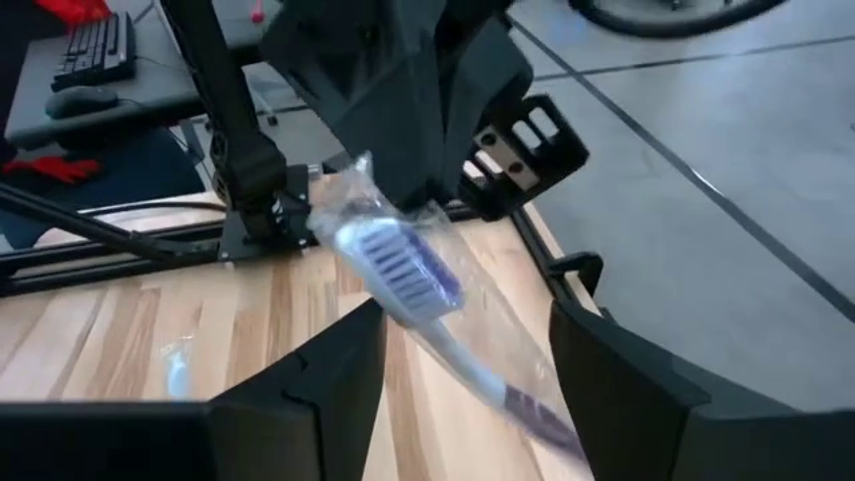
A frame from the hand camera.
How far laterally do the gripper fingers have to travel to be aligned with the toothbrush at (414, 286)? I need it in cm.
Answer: Left 1.3 centimeters
